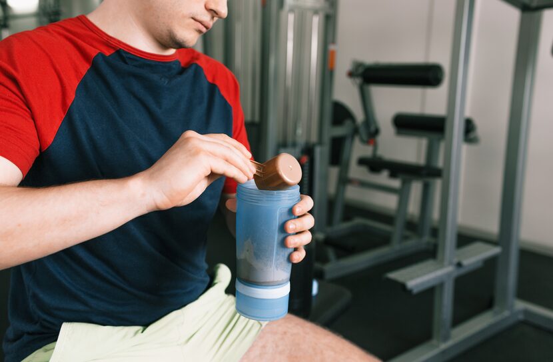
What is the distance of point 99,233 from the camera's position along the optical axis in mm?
659

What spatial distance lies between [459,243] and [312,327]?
272 centimetres

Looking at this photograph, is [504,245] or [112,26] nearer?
[112,26]

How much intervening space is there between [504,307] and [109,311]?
6.95 feet

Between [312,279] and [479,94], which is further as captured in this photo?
[479,94]

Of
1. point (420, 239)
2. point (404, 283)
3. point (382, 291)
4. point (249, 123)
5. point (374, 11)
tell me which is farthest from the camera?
point (374, 11)

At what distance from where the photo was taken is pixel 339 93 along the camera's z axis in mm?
4488

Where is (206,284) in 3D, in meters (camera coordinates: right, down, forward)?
(-0.16, 0.23, 1.04)

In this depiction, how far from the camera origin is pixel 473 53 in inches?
138

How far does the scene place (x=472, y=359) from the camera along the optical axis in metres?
2.05

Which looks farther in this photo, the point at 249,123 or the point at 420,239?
the point at 420,239

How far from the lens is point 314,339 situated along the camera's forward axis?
1016 mm

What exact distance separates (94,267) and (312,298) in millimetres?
734

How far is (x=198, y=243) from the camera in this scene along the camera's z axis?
1011mm

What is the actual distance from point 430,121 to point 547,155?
3.03 ft

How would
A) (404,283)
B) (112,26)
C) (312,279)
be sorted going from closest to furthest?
(112,26)
(312,279)
(404,283)

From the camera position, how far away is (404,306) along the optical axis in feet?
8.34

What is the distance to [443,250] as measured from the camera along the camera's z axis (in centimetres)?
192

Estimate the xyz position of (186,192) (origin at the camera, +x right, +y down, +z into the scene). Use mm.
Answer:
(-127, 16, 659)

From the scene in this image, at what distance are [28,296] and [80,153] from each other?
11.6 inches

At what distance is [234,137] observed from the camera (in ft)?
3.66

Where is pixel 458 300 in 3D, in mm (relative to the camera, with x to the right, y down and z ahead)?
(1024, 670, 2613)

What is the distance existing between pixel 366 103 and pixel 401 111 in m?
0.74
